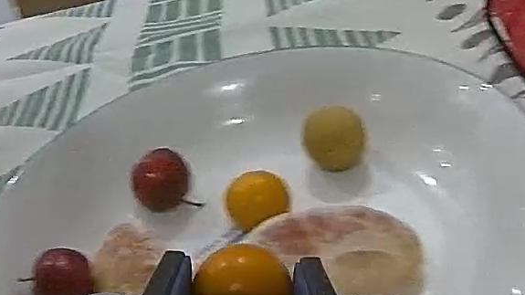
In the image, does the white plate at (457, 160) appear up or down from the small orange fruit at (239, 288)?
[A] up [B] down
A
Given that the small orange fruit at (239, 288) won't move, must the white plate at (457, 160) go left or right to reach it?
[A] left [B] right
A
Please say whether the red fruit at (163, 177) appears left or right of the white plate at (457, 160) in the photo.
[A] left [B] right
A
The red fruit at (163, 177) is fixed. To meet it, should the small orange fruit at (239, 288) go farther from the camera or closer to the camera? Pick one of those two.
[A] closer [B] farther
B
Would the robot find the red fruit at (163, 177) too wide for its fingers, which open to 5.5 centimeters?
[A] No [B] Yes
A
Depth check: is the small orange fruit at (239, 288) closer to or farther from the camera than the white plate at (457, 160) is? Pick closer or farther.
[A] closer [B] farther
A
